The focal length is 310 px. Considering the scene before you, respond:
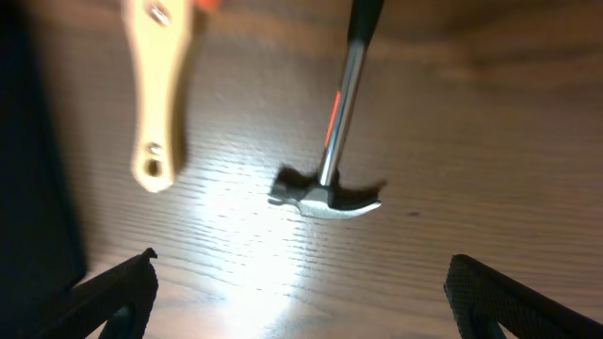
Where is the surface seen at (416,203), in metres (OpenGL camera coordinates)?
(0.075, -0.023, -0.193)

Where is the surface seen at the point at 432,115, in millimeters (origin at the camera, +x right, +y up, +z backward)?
(77, 30, -174)

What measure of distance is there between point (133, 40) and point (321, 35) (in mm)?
102

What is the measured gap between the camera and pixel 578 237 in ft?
0.619

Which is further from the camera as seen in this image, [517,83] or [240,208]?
[240,208]

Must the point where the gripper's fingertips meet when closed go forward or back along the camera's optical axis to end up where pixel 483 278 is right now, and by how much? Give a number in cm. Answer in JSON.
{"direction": "back", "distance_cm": 1.7}

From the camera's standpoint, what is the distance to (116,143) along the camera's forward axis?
0.203 meters

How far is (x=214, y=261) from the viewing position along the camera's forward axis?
0.740 feet

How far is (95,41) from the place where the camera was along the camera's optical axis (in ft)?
0.598

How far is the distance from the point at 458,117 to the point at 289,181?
0.107 meters

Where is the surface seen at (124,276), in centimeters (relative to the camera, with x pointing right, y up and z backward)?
(-4.5, -2.8, -7.8)

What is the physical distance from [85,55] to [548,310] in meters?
0.241

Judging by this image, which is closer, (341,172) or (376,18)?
(376,18)

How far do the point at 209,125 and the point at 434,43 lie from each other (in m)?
0.138

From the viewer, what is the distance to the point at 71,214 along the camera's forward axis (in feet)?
0.732

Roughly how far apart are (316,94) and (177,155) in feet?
0.314

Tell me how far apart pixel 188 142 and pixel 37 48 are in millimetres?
108

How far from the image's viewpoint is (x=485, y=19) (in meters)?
0.156

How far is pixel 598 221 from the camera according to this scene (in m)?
0.184

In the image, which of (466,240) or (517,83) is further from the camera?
(466,240)

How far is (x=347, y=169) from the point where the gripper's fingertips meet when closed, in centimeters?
10.6

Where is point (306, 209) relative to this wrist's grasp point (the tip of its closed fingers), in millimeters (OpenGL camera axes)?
(5, 8, -107)

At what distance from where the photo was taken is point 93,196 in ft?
0.716

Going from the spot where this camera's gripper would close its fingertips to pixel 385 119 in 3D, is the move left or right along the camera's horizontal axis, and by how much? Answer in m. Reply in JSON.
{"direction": "right", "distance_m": 0.051}

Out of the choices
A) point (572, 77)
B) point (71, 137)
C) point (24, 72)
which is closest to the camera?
point (572, 77)

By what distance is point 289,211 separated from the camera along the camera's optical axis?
0.205 metres

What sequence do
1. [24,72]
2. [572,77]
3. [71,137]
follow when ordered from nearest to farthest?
1. [572,77]
2. [24,72]
3. [71,137]
